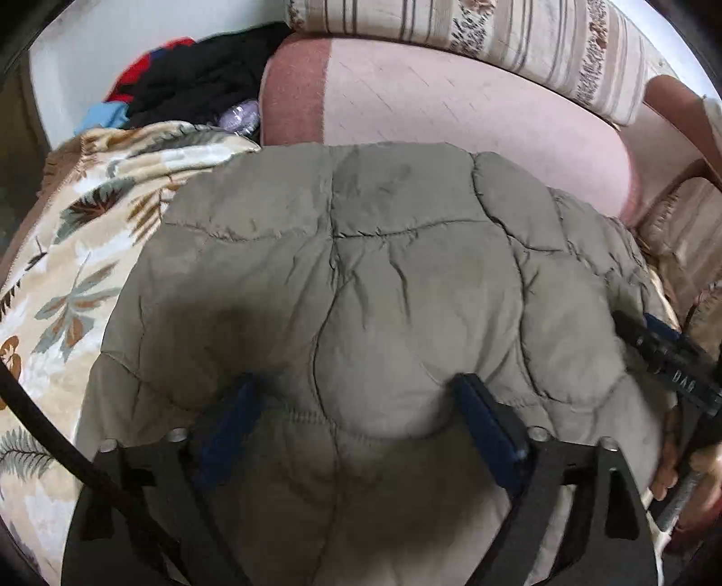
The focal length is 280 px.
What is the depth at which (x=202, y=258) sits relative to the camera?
0.429ft

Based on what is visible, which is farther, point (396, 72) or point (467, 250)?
point (396, 72)

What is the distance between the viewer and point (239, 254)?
13.1 cm

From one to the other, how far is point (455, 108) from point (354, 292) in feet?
1.145

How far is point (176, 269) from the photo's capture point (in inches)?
5.06

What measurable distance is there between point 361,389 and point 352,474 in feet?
0.108

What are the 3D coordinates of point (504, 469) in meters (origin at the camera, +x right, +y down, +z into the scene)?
(0.041, 0.048, 0.060)

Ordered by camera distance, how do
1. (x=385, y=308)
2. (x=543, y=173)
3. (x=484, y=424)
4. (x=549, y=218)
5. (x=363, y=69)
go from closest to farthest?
(x=484, y=424) < (x=385, y=308) < (x=549, y=218) < (x=363, y=69) < (x=543, y=173)

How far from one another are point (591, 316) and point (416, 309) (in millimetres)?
105

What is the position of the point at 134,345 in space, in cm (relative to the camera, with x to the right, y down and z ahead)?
(-11.2, 2.2, 10.4)

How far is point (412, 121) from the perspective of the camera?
0.315m

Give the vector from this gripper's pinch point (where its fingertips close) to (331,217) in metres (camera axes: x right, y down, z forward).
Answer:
(-0.014, -0.078, 0.009)

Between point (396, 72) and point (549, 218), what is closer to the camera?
point (549, 218)

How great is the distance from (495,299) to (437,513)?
9.3cm

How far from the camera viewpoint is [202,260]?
0.426ft

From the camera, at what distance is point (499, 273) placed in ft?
0.405

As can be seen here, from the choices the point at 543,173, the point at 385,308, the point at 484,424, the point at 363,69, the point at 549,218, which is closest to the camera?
the point at 484,424

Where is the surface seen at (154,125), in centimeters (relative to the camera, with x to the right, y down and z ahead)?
(-32.7, -28.0, 28.3)

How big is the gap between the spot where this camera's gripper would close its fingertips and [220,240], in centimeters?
10.2

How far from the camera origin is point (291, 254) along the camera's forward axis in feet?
0.423

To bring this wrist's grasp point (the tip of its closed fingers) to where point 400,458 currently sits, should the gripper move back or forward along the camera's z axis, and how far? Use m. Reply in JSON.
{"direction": "back", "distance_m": 0.040}

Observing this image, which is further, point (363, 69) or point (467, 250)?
point (363, 69)

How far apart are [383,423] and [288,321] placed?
0.182 ft

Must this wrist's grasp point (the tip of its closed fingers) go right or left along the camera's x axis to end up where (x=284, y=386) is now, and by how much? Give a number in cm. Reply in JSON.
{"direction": "left", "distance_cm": 2.9}

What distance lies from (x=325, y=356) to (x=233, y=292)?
2.12 inches

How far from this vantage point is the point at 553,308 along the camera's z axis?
0.377 ft

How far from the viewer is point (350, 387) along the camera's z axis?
9.9cm
